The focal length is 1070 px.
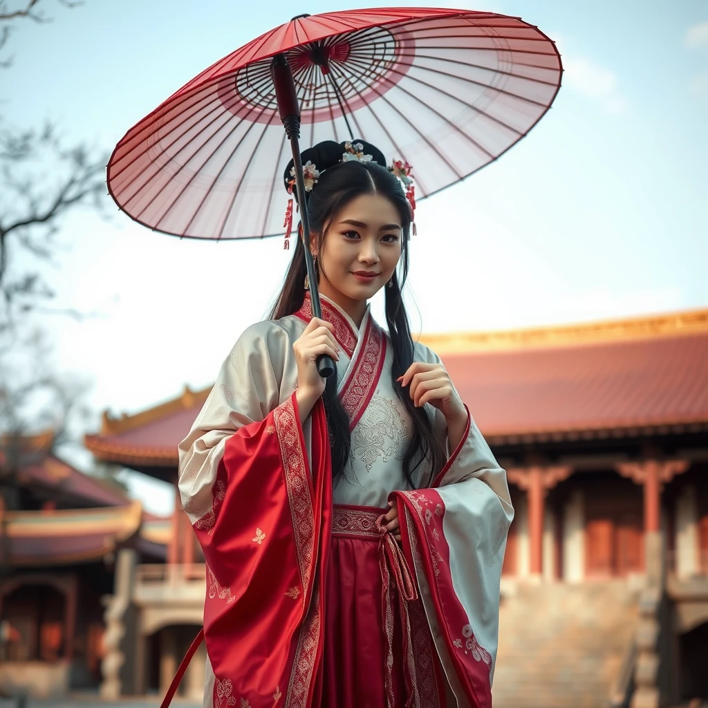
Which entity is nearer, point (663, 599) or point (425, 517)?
point (425, 517)

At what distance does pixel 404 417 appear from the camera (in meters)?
2.59

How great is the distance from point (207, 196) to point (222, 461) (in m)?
0.89

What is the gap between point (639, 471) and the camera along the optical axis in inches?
600

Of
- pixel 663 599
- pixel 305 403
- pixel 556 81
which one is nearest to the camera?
pixel 305 403

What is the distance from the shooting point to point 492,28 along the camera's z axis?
8.41 feet

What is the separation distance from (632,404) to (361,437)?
45.1 ft

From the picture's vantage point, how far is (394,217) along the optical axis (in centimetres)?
262

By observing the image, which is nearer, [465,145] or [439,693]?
[439,693]

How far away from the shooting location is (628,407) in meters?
15.6

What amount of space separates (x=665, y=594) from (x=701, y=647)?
1.89 m

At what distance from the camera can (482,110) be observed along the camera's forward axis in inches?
116

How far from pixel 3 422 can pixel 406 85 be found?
1818 centimetres

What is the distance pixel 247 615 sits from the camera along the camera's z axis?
2264 millimetres

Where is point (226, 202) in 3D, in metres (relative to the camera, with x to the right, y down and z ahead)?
(-0.35, -0.41, 2.94)

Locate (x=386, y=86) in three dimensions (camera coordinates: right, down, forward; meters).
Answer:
(0.09, -0.73, 2.94)

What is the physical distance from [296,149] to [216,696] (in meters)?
1.23

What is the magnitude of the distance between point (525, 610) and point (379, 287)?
12.6m

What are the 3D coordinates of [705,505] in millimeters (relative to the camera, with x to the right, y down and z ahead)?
(5166, 2220, 15781)

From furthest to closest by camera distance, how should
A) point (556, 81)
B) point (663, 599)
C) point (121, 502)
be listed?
point (121, 502)
point (663, 599)
point (556, 81)

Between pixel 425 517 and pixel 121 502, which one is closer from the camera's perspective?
pixel 425 517

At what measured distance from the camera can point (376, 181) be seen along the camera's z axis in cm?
264

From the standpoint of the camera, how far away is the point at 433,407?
2.67m
